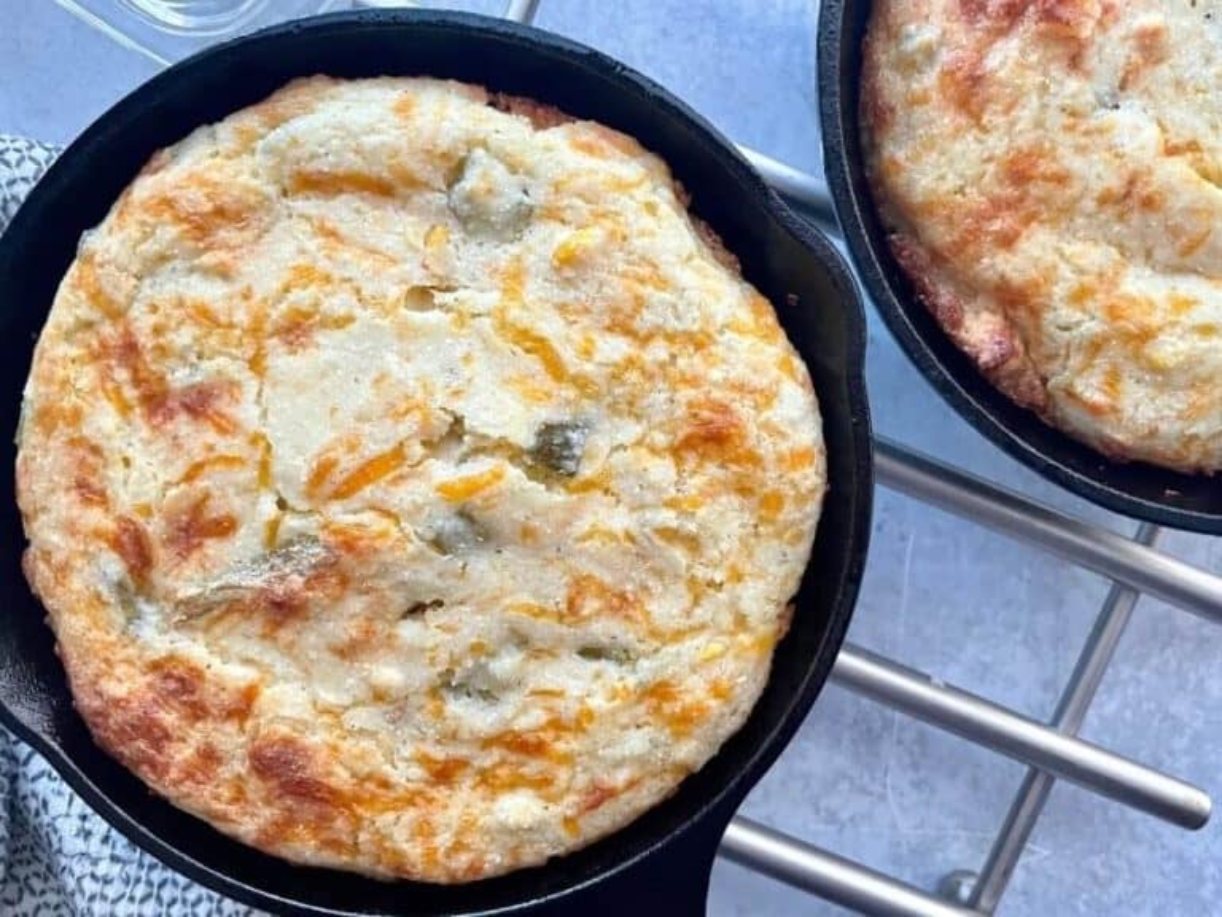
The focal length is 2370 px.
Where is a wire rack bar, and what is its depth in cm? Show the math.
Location: (1065, 723)
Edge pixels: (979, 908), (1154, 526)
Size in the image = √((1154 - 979)² + (908 - 526)²) = 420 px
True size ≈ 10.8 cm
Distance from the camera = focal length · true size / size in the image = 2370 · 10.8 / 420 = 60.9 cm
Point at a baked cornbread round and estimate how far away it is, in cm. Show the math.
Location: (412, 479)
Edge pixels: (158, 155), (661, 798)
Size in the image = √((661 - 158)² + (798 - 155)²) = 816 px
True size ≈ 17.2 cm
Distance from the camera = focal length · true size / size in the image = 2370 · 17.2 / 816 = 50.0 cm
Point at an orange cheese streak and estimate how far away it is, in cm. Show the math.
Location: (369, 473)
Edge pixels: (331, 497), (403, 451)
Size in the image = √((403 - 331)² + (497 - 451)²) = 85 px
True size ≈ 1.8 cm
Distance from the camera = focal length · true size / size in the image = 2370 · 1.8 / 85 = 50.2 cm
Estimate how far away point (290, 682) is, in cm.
50.1
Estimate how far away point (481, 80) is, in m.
0.524
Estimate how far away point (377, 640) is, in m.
0.500
